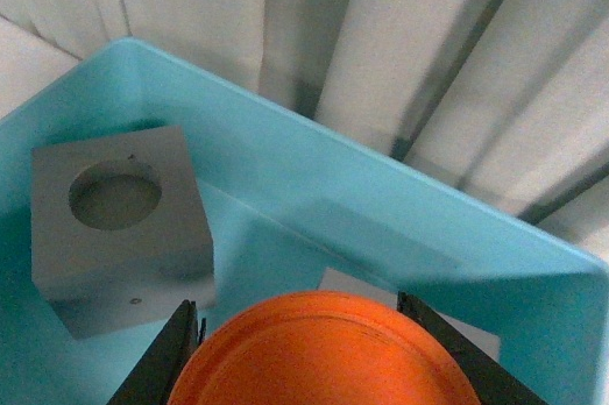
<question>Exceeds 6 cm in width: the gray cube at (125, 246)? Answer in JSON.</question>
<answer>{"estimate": true}</answer>
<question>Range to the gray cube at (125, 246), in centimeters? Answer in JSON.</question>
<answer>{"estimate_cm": 23.8}</answer>
